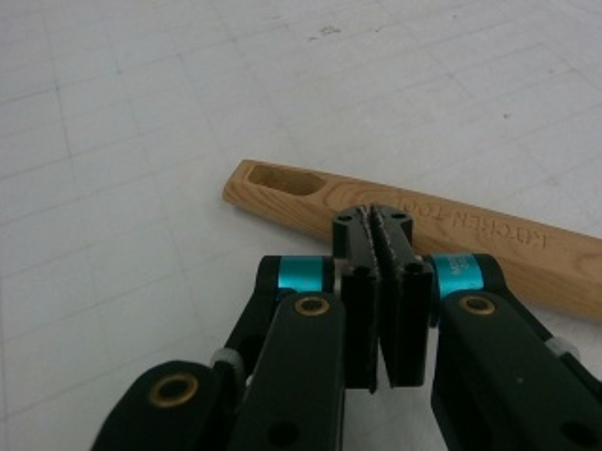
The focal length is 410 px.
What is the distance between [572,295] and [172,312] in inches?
4.06

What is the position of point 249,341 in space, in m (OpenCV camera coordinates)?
(-0.009, 0.020, 0.071)

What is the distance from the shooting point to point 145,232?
12.7 centimetres

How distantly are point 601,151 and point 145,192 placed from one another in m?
0.155

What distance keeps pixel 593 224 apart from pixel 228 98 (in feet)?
0.435

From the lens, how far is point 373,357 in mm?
76

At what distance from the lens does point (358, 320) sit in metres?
0.074

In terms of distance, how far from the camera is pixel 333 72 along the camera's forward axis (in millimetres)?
164

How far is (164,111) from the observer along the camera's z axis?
0.509ft

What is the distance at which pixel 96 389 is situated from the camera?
103 mm

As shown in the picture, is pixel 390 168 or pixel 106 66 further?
pixel 106 66

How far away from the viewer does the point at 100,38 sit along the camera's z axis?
0.597 feet

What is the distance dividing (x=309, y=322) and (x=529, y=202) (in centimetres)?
9.7

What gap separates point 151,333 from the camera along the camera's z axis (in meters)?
0.110

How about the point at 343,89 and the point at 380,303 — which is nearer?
the point at 380,303

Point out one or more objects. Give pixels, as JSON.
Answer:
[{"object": "handle", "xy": [463, 248]}]

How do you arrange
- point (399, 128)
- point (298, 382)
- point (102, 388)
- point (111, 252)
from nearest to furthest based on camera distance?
1. point (298, 382)
2. point (102, 388)
3. point (111, 252)
4. point (399, 128)

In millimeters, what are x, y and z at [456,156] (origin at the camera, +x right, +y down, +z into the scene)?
(53, -24, 137)
